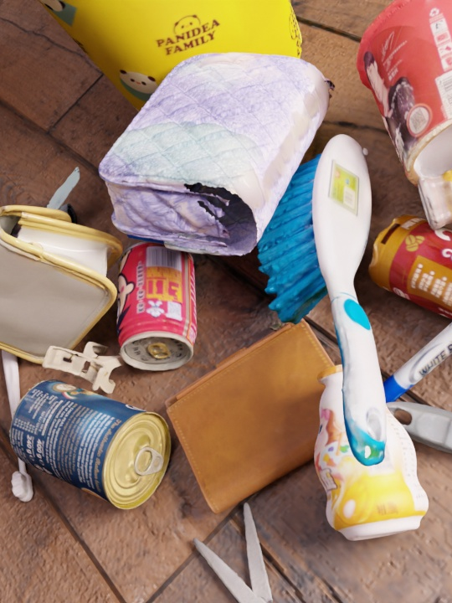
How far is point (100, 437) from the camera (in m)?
0.57
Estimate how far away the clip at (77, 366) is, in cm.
62.9
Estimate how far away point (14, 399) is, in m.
0.70
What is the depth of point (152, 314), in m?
0.62
